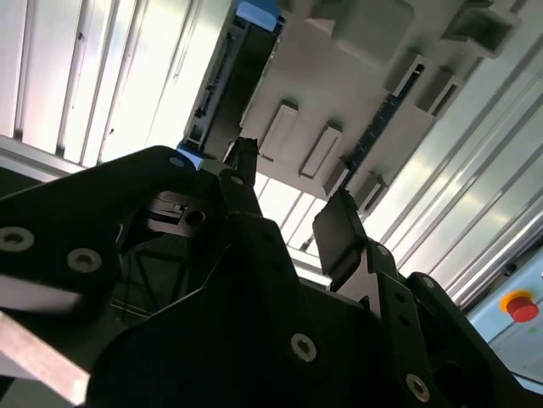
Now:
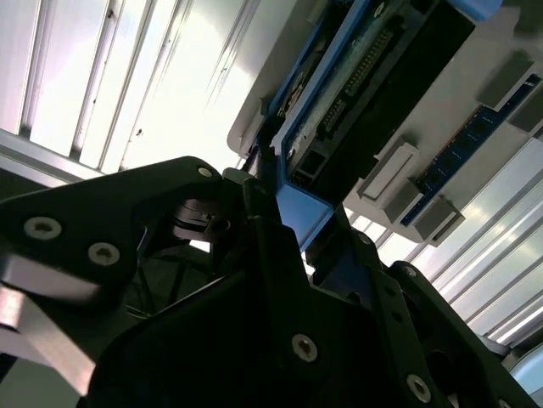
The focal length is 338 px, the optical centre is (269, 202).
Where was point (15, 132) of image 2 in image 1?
[10, 135]
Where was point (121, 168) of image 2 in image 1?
[99, 162]
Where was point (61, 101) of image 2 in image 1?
[46, 108]
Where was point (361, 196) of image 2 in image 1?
[299, 175]
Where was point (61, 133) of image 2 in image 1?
[47, 134]
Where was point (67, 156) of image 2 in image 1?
[53, 154]
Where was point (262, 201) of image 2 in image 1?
moved
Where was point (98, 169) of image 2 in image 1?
[80, 164]
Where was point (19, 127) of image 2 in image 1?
[13, 132]
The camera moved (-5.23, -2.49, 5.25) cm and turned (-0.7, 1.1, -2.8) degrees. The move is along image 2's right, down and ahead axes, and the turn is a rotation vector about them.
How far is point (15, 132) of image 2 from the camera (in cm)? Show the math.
Same point in image 1: (10, 135)
Lens distortion: small
Without the rotation = (10, 135) rotated by (0.7, -1.1, 2.8) degrees = (3, 117)
Disparity in y = 117 - 132 = -15 px
Pixels from centre = 117 - 202 = -85 px
Depth = (focal length · move down - pixels from centre · move ahead) / disparity = (338 · (-2.49) - (-85) · 5.25) / (-15) = (-841.62 - (-446.25)) / (-15) = -395.37 / (-15) = 26.4 cm
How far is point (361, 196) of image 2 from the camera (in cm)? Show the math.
Same point in image 1: (299, 175)
Lens distortion: small
Without the rotation = (299, 175) rotated by (0.7, -1.1, 2.8) degrees = (294, 172)
Disparity in x = 294 - 361 = -67 px
Pixels from centre = 294 - 269 = 25 px
Depth = (focal length · move right - pixels from centre · move ahead) / disparity = (338 · (-5.23) - 25 · 5.25) / (-67) = (-1767.74 - 131.25) / (-67) = -1898.99 / (-67) = 28.3 cm
